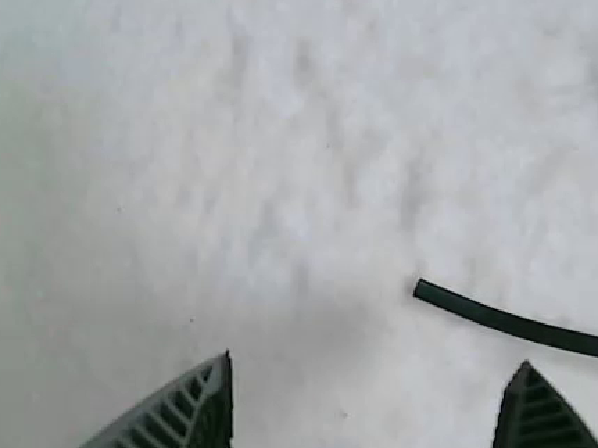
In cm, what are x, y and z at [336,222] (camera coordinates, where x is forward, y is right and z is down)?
(16.0, 0.9, 0.0)

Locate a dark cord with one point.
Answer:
[559, 336]

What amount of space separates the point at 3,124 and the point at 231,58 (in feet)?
0.21

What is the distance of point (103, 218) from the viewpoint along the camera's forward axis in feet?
0.54

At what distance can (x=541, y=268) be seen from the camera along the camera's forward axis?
0.15 metres

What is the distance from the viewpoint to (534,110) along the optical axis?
0.532 feet

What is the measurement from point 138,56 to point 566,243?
120 mm

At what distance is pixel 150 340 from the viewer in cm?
15.6

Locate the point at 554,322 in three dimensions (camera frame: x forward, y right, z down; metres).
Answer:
(0.152, 0.059, 0.023)

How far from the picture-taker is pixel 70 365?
156 mm

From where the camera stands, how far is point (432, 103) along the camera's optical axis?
0.539 feet

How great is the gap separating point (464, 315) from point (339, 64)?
7.1 centimetres

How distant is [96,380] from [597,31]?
15.2cm

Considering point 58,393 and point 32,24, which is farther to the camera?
point 32,24

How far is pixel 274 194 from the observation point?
16.2 centimetres

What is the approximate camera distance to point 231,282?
158 mm

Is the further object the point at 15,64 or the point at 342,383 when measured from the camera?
the point at 15,64
